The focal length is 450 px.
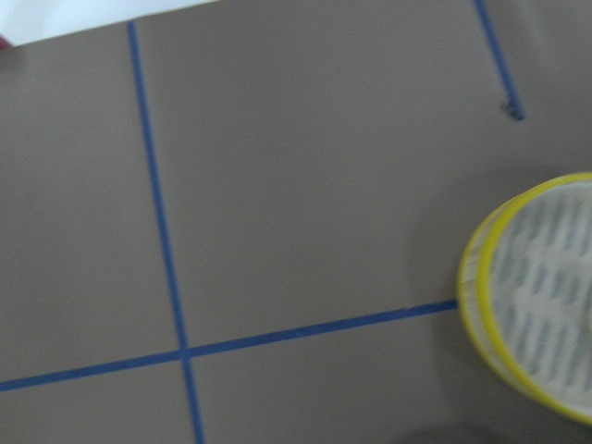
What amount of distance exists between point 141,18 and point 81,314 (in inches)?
12.66

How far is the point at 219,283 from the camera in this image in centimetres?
44.2

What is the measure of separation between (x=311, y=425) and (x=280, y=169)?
244 mm

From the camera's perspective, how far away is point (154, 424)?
42.9 centimetres

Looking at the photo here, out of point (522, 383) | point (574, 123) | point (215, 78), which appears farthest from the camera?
point (215, 78)

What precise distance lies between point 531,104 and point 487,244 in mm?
169

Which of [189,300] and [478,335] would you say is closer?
[478,335]

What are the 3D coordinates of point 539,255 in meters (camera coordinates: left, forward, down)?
(-0.172, 0.379, 0.029)

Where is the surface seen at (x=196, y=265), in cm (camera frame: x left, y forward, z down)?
(13.6, 44.6, 4.4)

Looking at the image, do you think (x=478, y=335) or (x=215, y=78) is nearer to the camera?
(x=478, y=335)

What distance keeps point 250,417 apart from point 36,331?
235mm

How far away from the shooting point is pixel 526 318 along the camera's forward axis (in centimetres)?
37.3

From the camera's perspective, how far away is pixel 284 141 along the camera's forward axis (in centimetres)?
45.9

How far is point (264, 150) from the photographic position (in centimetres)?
45.9

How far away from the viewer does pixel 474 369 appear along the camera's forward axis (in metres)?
0.405

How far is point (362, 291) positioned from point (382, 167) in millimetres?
122

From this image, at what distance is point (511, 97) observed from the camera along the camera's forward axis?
1.462 feet

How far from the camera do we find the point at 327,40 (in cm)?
47.6

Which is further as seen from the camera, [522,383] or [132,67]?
[132,67]

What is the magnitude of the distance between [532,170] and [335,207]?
19.2 centimetres

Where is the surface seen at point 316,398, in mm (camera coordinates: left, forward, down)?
(17, 417, 163)

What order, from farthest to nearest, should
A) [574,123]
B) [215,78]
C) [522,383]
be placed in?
[215,78], [574,123], [522,383]

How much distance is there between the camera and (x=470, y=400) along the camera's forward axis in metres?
0.401
